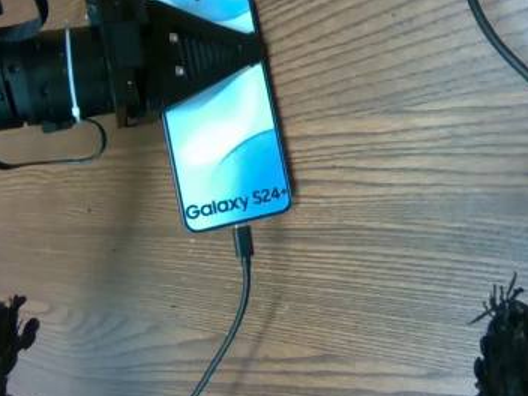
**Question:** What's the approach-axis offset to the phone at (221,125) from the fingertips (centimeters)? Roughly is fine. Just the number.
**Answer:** 24

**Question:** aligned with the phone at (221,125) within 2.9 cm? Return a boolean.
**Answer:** False

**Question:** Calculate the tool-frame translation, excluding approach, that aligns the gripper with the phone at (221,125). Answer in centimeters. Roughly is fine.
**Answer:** left: 2 / down: 5

